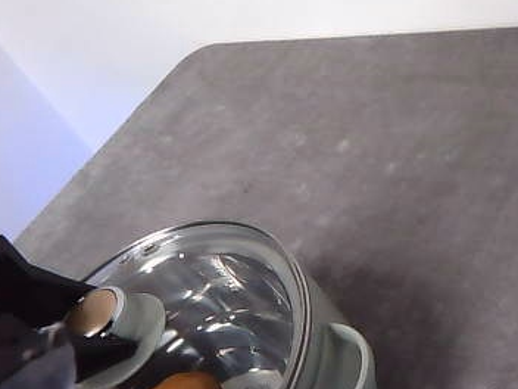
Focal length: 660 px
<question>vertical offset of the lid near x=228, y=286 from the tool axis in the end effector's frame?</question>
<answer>down: 15.9 cm</answer>
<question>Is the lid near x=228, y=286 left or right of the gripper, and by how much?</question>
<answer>left: 5.8 cm</answer>
